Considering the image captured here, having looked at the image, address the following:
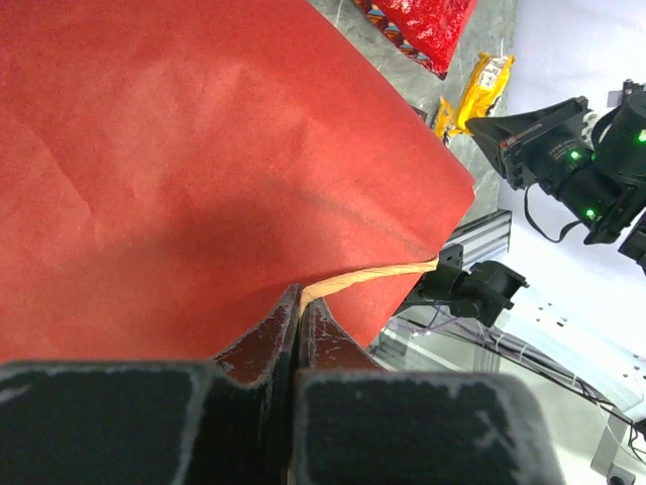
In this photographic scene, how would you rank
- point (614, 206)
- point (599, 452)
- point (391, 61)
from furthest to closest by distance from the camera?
point (599, 452) > point (391, 61) > point (614, 206)

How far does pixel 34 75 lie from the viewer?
14.6 cm

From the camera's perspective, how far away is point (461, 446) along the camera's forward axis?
0.100ft

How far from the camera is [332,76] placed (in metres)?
0.158

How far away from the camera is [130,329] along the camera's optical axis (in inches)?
5.68

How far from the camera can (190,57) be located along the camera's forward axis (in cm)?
14.9

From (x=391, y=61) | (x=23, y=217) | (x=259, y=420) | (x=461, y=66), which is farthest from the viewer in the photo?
(x=461, y=66)

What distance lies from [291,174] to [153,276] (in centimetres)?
6.4

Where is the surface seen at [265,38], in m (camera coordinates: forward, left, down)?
(0.154, 0.022, -0.081)

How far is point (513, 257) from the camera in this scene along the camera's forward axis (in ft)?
2.808

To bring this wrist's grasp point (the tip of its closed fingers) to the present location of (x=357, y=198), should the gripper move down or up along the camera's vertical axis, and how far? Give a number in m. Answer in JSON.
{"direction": "up", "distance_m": 0.037}

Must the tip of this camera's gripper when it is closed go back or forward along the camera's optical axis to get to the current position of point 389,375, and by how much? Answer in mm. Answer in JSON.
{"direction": "back", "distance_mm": 115}

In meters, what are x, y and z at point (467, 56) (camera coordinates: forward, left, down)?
(0.606, -0.226, -0.293)

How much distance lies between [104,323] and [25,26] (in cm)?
11.6

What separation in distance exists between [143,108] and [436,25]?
0.392 metres

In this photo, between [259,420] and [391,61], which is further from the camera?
[391,61]

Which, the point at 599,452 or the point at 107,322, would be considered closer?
the point at 107,322

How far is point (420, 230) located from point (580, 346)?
456mm

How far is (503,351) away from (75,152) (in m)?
0.916

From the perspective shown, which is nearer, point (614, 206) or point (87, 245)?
point (87, 245)

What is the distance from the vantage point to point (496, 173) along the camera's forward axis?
0.754 meters

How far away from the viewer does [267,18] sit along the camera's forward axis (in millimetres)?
156

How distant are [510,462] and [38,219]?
16.2cm

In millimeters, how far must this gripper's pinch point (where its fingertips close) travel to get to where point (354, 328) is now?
20

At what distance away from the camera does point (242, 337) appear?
95 millimetres

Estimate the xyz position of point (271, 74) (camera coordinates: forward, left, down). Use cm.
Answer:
(15.3, 2.0, -6.6)

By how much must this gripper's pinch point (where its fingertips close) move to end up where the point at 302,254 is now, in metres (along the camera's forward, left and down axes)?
(0.005, 0.009, -0.015)
